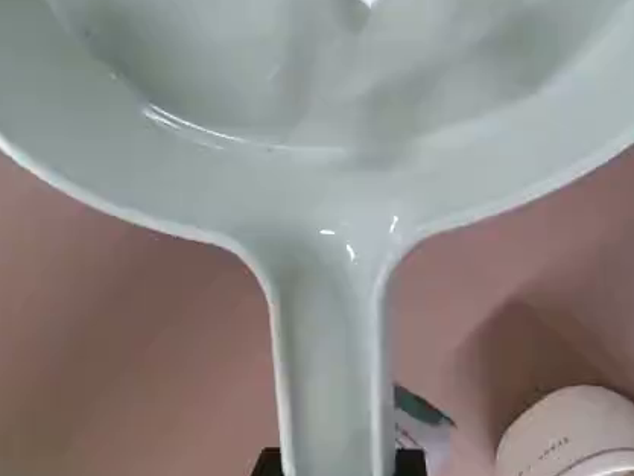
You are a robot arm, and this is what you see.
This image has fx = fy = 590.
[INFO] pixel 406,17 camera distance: 19.0 cm.
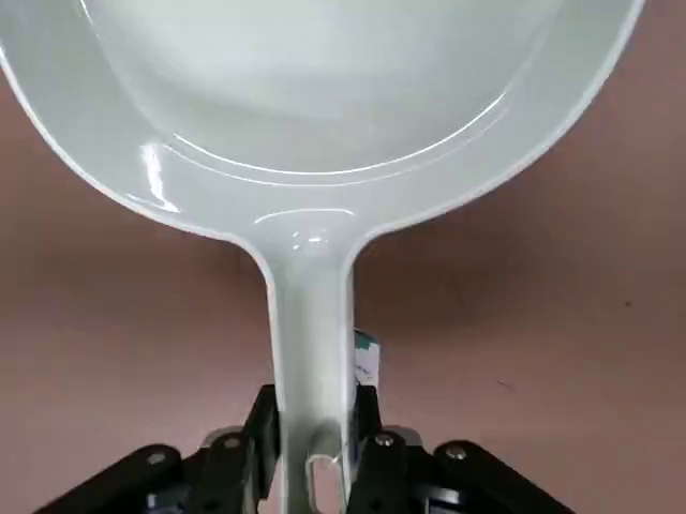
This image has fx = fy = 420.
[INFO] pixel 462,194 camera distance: 13.4 cm.
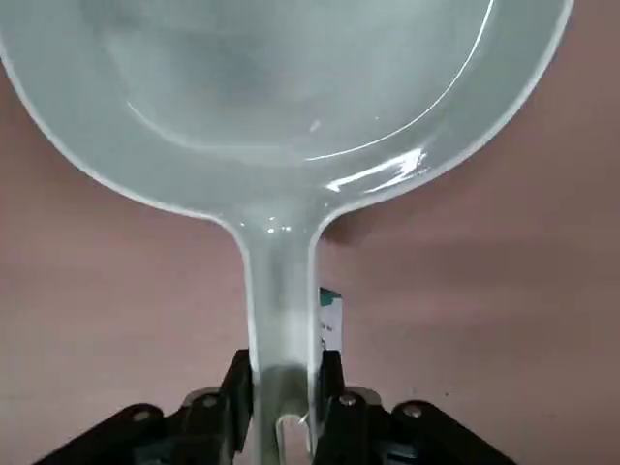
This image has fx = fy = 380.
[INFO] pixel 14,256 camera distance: 25.3 cm.
